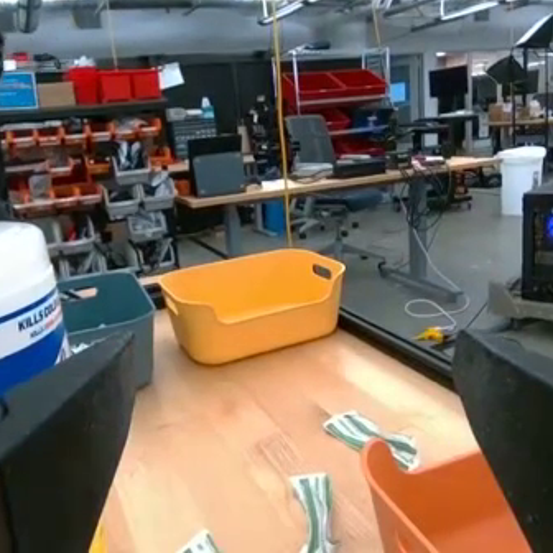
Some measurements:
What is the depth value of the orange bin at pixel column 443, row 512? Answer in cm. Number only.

30.8

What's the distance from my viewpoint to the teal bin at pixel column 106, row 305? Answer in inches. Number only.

26.6

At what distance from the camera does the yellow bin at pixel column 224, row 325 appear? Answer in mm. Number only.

562

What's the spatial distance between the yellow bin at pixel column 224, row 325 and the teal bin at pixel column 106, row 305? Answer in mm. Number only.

192

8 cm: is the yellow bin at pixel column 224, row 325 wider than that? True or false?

True.

